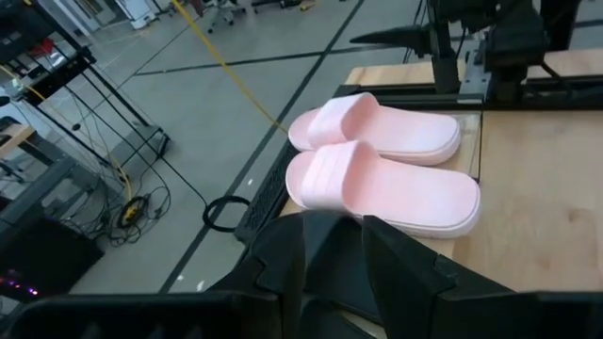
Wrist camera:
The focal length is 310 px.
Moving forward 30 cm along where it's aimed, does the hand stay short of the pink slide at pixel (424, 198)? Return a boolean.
false

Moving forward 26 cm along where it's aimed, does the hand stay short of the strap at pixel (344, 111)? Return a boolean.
true

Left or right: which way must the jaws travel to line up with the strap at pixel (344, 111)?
right

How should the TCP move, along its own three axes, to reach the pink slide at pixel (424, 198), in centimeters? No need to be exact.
Go 12 cm to the right, 9 cm down and 21 cm forward.

